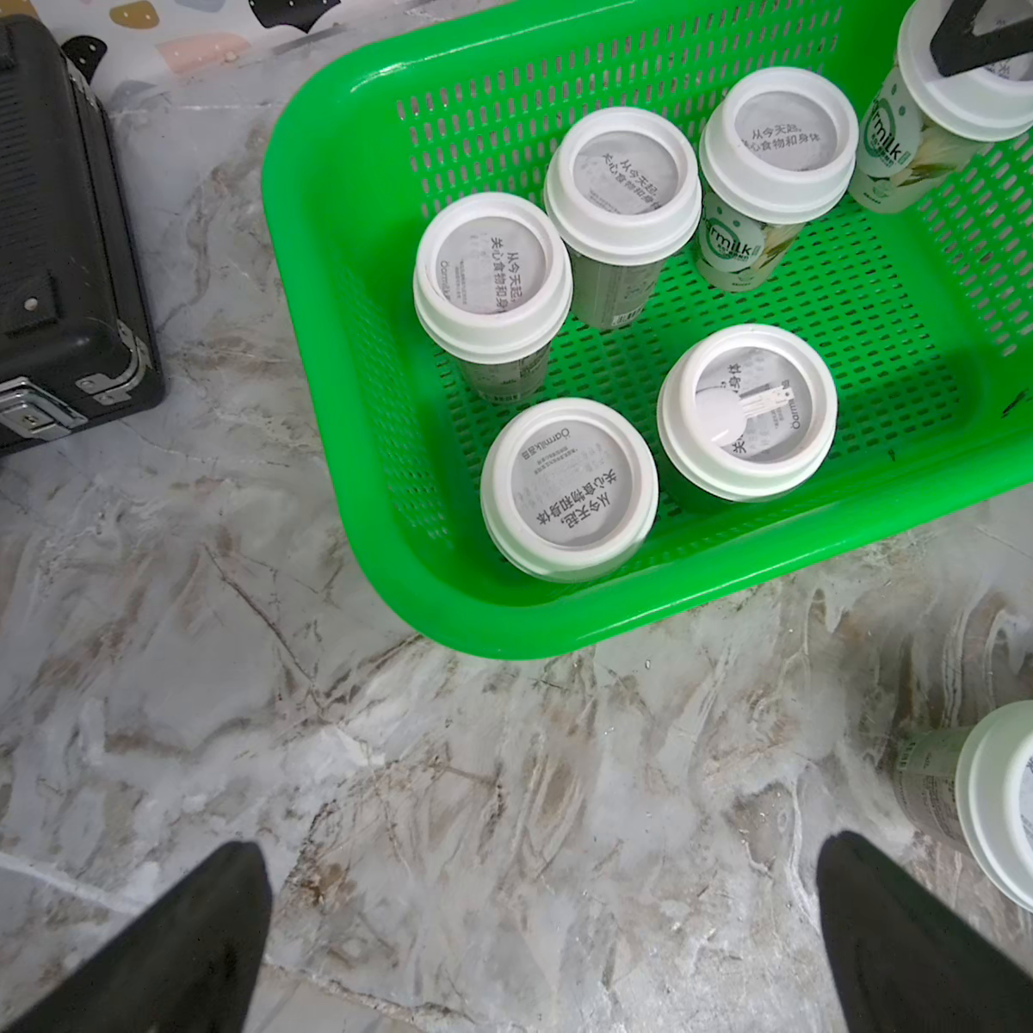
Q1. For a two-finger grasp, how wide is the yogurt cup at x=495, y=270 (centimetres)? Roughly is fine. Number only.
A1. 7

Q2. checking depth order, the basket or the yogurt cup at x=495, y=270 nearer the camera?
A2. yogurt cup

